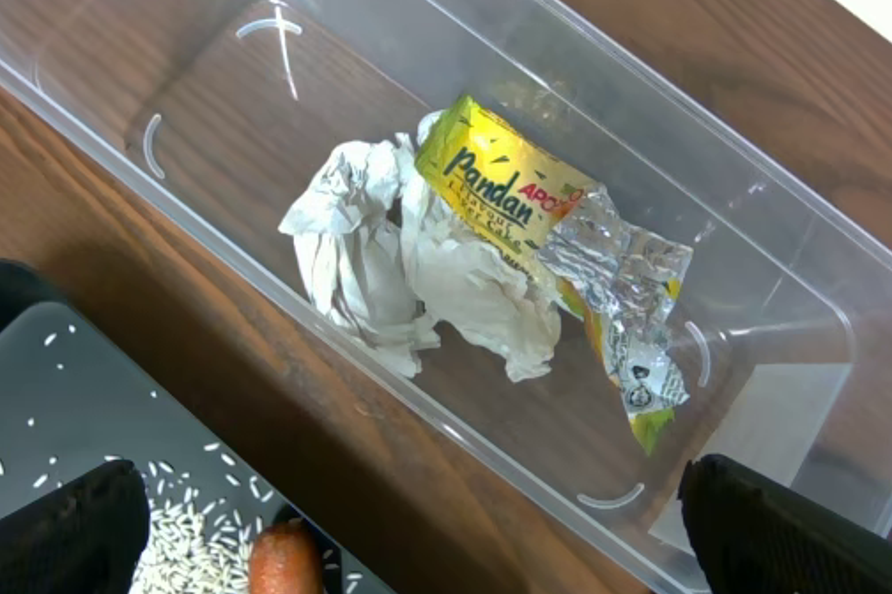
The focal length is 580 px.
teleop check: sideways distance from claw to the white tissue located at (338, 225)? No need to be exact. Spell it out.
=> left: three centimetres
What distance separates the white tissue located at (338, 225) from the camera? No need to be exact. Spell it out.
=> twenty-two centimetres
